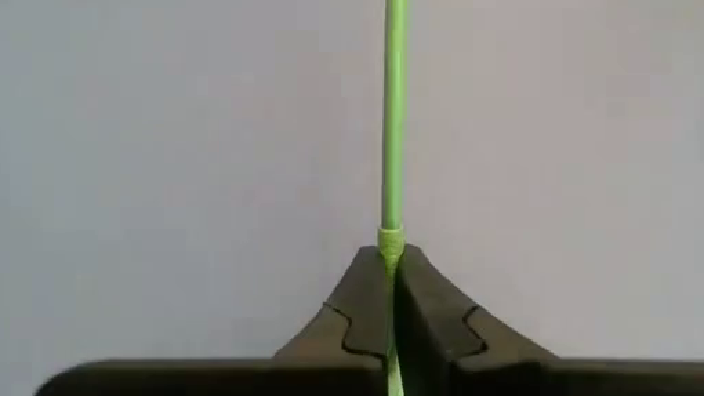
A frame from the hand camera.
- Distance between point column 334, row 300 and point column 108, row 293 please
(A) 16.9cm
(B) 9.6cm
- A
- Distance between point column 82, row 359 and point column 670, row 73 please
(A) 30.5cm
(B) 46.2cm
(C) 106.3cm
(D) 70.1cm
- A
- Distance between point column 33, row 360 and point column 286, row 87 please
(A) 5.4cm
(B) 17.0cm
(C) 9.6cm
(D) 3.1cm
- B
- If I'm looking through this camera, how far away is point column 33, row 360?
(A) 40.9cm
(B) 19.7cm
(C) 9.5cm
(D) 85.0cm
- B
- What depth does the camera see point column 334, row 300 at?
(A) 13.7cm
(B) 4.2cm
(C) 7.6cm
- C
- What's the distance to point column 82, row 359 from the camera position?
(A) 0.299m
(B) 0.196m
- B
